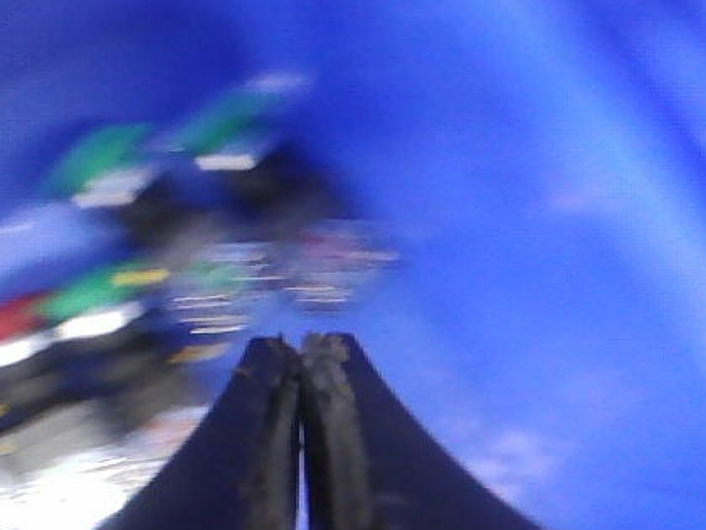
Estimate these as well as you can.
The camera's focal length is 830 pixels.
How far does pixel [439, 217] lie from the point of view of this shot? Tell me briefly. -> 28.3 cm.
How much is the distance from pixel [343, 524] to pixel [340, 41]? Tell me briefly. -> Around 21.4 cm, point to point.
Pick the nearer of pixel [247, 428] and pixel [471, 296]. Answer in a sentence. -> I'd say pixel [247, 428].
